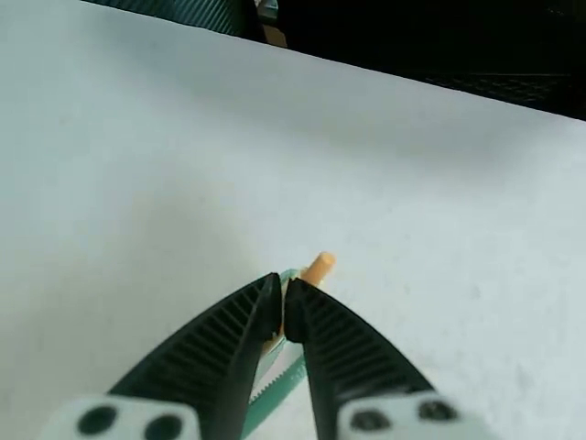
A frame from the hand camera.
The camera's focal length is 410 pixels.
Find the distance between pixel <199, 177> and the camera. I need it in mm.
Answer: About 369 mm.
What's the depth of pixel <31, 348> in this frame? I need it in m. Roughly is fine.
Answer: About 0.33 m.
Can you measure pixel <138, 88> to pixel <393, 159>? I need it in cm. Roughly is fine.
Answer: About 25 cm.
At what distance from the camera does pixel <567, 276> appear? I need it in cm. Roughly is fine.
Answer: About 33 cm.
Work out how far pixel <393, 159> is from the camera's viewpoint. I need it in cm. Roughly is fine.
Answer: About 36 cm.
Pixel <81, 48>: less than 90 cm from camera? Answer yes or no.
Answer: Yes.
